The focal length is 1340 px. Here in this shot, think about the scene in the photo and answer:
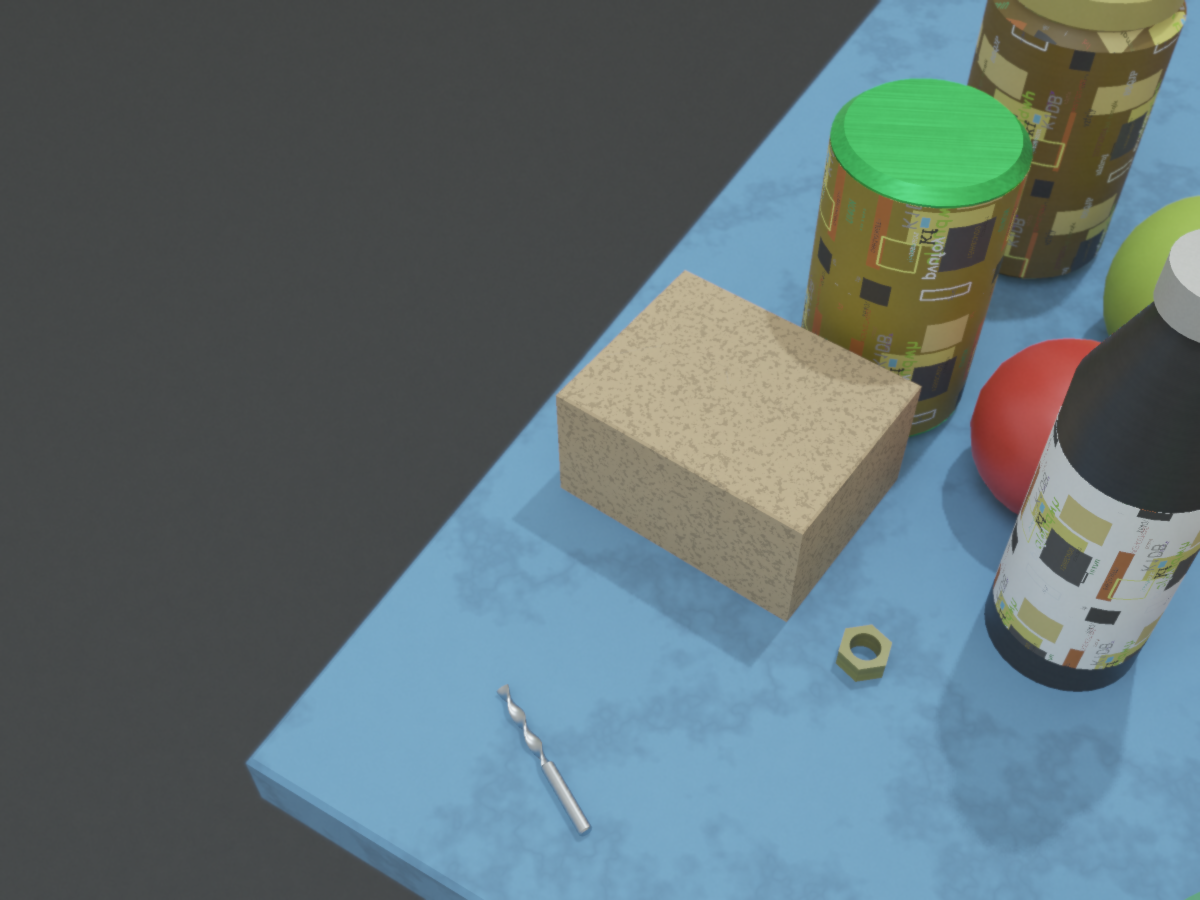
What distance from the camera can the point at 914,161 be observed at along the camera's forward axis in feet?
1.406

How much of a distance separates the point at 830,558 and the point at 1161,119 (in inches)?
12.55

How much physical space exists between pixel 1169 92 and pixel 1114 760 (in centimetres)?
37.1

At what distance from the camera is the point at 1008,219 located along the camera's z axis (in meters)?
0.440

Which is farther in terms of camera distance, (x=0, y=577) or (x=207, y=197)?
(x=207, y=197)

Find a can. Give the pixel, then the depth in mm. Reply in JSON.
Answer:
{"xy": [915, 231], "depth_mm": 430}

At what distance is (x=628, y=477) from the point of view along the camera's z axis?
0.464 m

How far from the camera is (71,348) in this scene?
1.613 m

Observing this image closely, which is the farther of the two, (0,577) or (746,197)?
(0,577)

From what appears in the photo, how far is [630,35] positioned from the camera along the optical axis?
201.9 cm

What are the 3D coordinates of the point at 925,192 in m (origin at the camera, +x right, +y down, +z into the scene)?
(0.102, -0.081, 0.421)

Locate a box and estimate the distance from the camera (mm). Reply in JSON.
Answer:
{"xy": [734, 440], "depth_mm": 445}

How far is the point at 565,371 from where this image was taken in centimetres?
158.1

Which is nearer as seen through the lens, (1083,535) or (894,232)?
(1083,535)

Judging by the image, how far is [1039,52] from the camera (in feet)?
1.594

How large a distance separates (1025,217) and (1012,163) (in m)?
0.118

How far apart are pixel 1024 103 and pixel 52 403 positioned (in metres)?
1.324

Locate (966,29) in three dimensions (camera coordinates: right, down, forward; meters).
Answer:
(0.188, -0.216, 0.687)

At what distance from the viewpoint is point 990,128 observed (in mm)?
439
